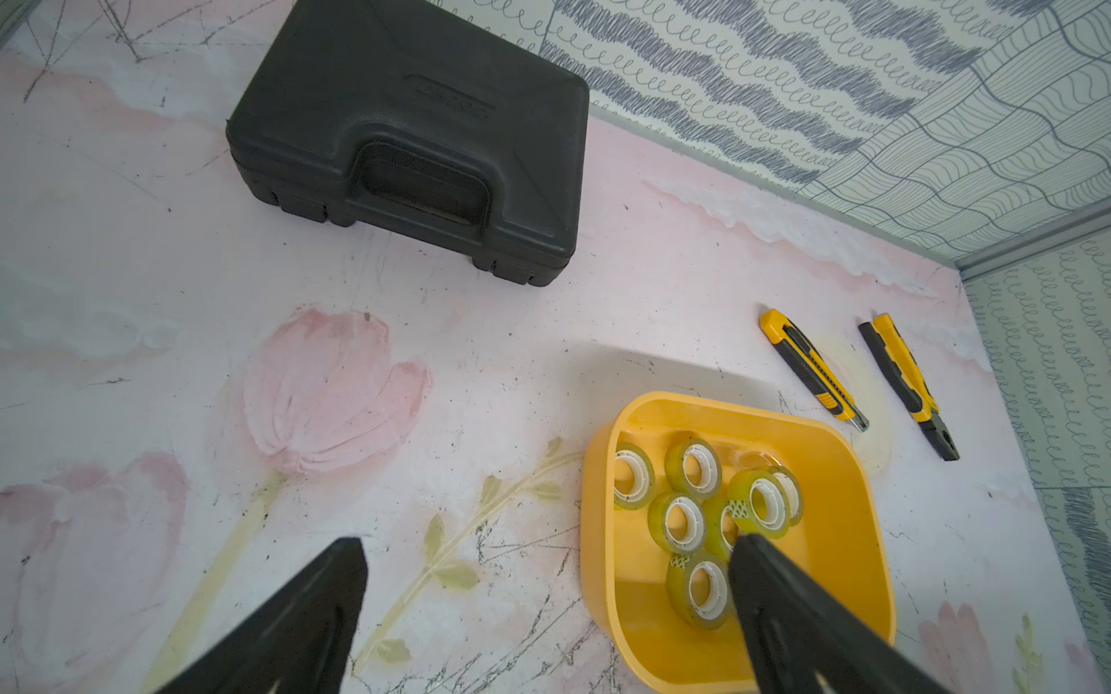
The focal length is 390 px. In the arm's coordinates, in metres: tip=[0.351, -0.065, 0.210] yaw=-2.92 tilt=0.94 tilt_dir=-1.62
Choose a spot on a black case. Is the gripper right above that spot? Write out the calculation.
Black case: pixel (409, 137)
Going straight down, the gripper lands at: (451, 538)
Error right in the image ~ -0.062 m
Error up in the image ~ 0.236 m
Image right, in the arm's axes = (cos(yaw), sin(yaw)) = (cos(-2.92), sin(-2.92)) = (-0.976, -0.220)
Image up, in the arm's axes = (-sin(yaw), cos(yaw)) = (0.220, -0.976)
Move = error right * image right + error up * image up = -0.062 * (-0.976, -0.220) + 0.236 * (0.220, -0.976) = (0.112, -0.217) m
Goal = tip + move = (0.351, -0.065) + (0.112, -0.217) = (0.463, -0.282) m
Length of the move = sqrt(0.112**2 + (-0.217)**2) = 0.244 m
Lined up (within 0.02 m)? 0.244 >= 0.02, so no
